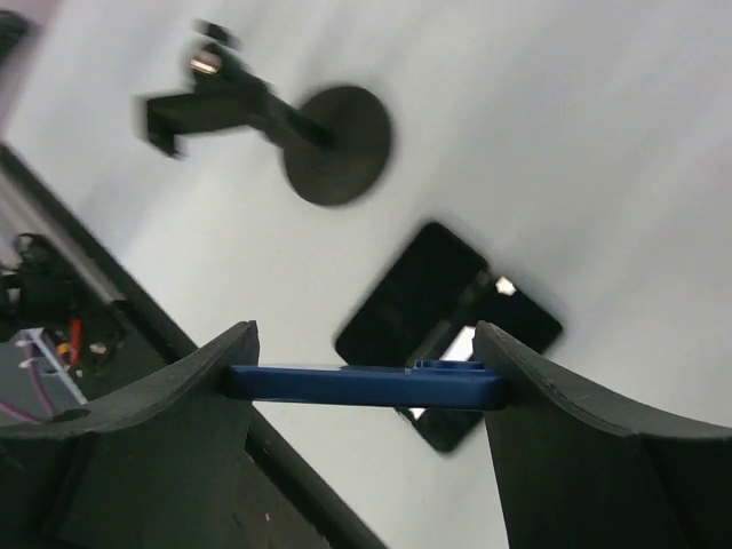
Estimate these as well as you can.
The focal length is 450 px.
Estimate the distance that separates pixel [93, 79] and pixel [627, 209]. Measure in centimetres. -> 59.7 cm.
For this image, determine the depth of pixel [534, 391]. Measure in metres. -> 0.092 m.
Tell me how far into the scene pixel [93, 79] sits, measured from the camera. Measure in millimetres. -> 537 mm.
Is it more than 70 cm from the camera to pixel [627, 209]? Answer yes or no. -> No.
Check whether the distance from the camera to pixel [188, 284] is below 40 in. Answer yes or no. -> Yes.
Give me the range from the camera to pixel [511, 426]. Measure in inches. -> 4.2 in.
